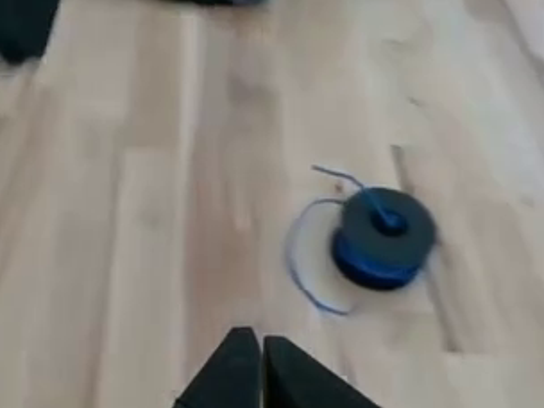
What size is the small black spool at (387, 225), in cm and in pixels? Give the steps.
Actual size ~ 7.3 cm
Edges: (366, 287), (399, 192)
Size in the image = sqrt((399 - 366)**2 + (287 - 192)**2) = 101 px
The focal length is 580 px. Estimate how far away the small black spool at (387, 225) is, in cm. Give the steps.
Distance = focal length * actual size / size in the image = 580 * 7.3 / 101 = 41.9 cm
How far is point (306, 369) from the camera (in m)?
0.09
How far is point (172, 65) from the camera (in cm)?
54.1
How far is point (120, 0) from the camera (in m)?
0.60
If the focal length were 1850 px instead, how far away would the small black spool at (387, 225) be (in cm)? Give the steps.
Distance = focal length * actual size / size in the image = 1850 * 7.3 / 101 = 133.7 cm
